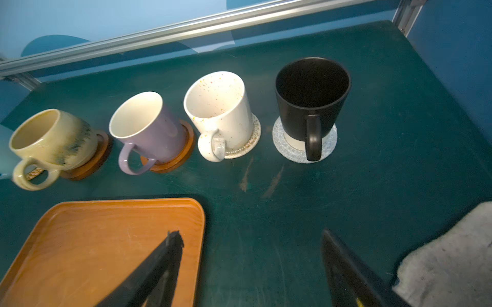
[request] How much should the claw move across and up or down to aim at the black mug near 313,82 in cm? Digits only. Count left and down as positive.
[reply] [-10, -5]
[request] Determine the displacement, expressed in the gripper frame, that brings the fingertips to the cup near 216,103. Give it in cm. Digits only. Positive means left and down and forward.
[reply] [5, -1, 23]
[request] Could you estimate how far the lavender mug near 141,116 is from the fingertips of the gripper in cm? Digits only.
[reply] 29
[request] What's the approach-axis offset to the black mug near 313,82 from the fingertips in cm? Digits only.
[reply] 20
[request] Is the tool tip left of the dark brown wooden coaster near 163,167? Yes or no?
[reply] no
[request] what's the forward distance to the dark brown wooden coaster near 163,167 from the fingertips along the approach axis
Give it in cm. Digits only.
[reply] 20
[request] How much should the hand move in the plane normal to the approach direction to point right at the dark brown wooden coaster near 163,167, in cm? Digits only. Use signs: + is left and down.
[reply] [15, 9]
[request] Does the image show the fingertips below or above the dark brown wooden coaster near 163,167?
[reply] below
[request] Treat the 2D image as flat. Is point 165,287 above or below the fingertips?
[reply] below
